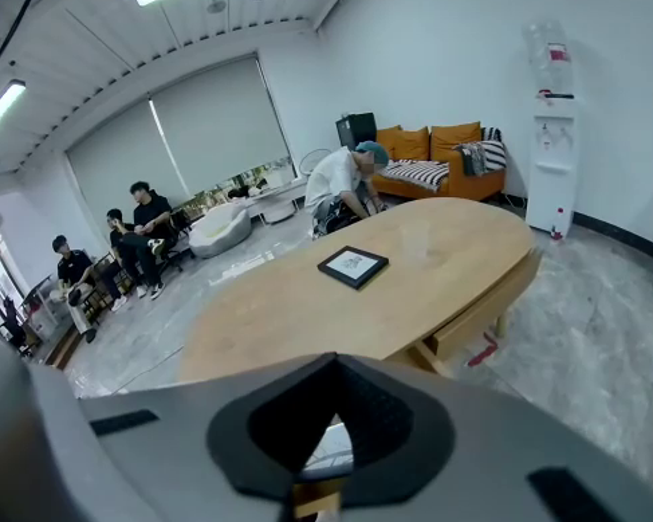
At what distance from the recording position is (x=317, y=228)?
1762 mm

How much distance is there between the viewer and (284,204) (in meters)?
2.64

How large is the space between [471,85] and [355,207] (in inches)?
55.40

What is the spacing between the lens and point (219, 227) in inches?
95.17

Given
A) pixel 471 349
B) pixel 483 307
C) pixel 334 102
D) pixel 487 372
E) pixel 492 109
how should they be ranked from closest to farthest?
pixel 483 307 → pixel 487 372 → pixel 471 349 → pixel 492 109 → pixel 334 102

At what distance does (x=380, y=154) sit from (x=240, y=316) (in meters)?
1.32

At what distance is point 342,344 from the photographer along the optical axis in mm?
321

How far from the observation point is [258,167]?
2.85 metres

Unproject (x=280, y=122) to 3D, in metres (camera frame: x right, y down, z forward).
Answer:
(-0.690, -2.005, 2.592)

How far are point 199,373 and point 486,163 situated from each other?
1.67 metres

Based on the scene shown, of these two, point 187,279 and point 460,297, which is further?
point 187,279

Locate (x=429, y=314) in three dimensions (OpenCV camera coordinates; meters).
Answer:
(0.172, 0.091, 0.309)

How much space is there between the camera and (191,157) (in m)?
2.40

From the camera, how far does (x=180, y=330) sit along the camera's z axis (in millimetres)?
1260

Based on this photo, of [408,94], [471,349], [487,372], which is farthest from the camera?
[408,94]

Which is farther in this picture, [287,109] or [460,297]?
[287,109]

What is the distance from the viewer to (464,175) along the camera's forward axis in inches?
41.14

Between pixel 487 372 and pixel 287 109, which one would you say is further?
pixel 287 109

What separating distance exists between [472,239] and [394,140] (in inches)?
80.37

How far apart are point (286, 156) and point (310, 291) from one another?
3.06m

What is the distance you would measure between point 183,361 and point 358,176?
141.9cm

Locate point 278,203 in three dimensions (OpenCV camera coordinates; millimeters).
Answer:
(-661, -780, 2672)

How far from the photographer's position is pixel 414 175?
139.6 cm
